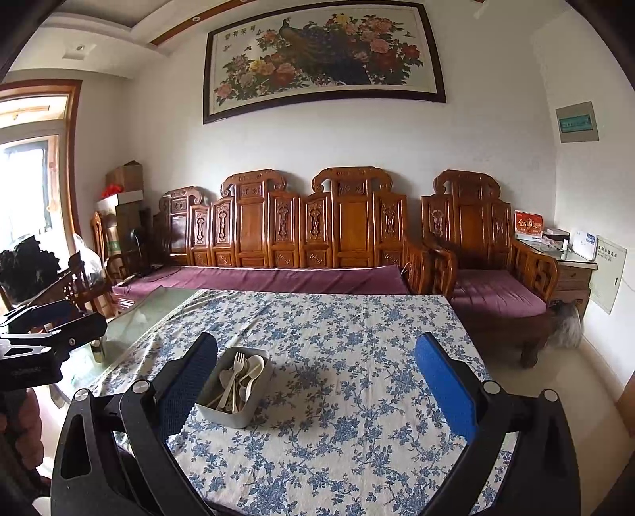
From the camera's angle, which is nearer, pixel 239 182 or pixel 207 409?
pixel 207 409

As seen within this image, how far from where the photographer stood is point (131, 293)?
134.3 centimetres

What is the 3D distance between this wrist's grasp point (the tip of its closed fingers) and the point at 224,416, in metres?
0.395

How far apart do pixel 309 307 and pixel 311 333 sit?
163 mm

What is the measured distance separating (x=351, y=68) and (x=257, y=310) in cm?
163.2

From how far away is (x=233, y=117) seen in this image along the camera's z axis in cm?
152.8

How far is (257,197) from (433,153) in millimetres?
1255

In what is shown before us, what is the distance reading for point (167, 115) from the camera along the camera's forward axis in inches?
62.56

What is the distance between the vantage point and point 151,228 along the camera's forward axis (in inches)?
74.09

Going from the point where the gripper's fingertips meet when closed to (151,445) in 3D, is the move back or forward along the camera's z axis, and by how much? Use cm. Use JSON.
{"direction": "back", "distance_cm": 8.6}

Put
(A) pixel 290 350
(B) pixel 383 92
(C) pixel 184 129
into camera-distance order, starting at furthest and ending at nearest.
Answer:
(C) pixel 184 129, (B) pixel 383 92, (A) pixel 290 350

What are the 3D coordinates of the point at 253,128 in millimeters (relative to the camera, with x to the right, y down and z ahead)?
(-463, -1024, 1537)

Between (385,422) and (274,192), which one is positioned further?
(274,192)

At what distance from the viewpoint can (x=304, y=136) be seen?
4.930 ft

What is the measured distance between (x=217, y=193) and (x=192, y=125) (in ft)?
2.232

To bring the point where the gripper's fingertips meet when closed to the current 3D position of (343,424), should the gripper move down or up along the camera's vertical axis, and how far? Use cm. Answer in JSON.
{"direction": "down", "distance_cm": 27.2}

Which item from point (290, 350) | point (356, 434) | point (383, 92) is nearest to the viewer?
point (356, 434)

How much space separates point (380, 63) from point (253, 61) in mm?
945

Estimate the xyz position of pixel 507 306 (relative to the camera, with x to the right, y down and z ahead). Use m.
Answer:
(0.900, 0.182, 0.883)

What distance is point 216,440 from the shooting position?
363 mm

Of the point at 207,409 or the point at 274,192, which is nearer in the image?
the point at 207,409

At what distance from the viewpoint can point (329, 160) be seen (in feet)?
5.008

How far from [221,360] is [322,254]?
1.138 metres

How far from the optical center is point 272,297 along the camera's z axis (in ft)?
3.182

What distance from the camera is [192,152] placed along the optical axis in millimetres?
1673

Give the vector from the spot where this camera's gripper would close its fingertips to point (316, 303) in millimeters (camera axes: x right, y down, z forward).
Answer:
(0, 94, 780)

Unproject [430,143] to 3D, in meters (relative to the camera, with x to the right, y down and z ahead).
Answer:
(0.762, -0.829, 1.347)
